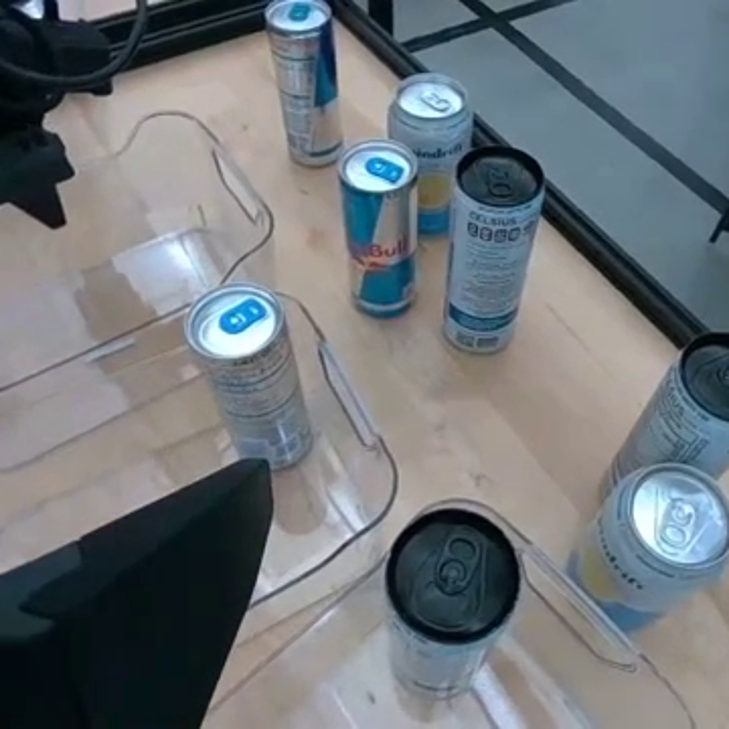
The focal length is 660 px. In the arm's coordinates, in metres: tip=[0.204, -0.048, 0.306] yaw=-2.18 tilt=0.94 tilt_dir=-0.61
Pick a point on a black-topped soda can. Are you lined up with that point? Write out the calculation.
Black-topped soda can: at (715, 406)
Going straight down, the gripper lands at: (473, 664)
Gap right in the picture ≈ 0.120 m
Gap up in the picture ≈ 0.117 m
Picture right, in the arm's axes = (cos(yaw), sin(yaw)) = (cos(-2.18), sin(-2.18)) = (-0.572, -0.820)
Picture up, in the arm's axes = (-sin(yaw), cos(yaw)) = (0.820, -0.572)
Move = gap right × picture right + gap up × picture up = 0.120 × (-0.572, -0.820) + 0.117 × (0.820, -0.572) = (0.027, -0.165) m
Target = tip + move = (0.204, -0.048) + (0.027, -0.165) = (0.231, -0.213) m
Distance to move = √(0.027² + (-0.165)²) = 0.167 m
Lined up (within 0.02 m)? 0.167 ≥ 0.02, so no
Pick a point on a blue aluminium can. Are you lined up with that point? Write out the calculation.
Blue aluminium can: at (377, 163)
Going straight down, the gripper lands at: (473, 664)
Gap right in the picture ≈ -0.059 m
Gap up in the picture ≈ 0.309 m
Picture right, in the arm's axes = (cos(yaw), sin(yaw)) = (cos(-2.18), sin(-2.18)) = (-0.572, -0.820)
Picture up, in the arm's axes = (-sin(yaw), cos(yaw)) = (0.820, -0.572)
Move = gap right × picture right + gap up × picture up = -0.059 × (-0.572, -0.820) + 0.309 × (0.820, -0.572) = (0.287, -0.128) m
Target = tip + move = (0.204, -0.048) + (0.287, -0.128) = (0.491, -0.176) m
Distance to move = √(0.287² + (-0.128)²) = 0.314 m
Lined up (within 0.02 m)? 0.314 ≥ 0.02, so no
